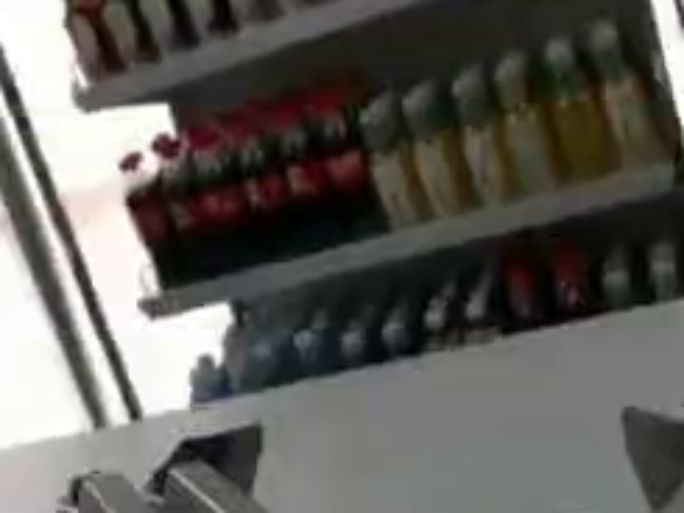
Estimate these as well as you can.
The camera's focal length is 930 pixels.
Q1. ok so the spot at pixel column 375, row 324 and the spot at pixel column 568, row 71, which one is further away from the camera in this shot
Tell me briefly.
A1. The spot at pixel column 375, row 324, it's more distant.

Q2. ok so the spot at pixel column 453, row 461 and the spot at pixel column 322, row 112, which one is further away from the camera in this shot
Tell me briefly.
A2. The spot at pixel column 322, row 112, it's more distant.

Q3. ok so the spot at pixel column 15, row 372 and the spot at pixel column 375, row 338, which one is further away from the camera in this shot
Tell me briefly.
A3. The spot at pixel column 15, row 372, it's more distant.

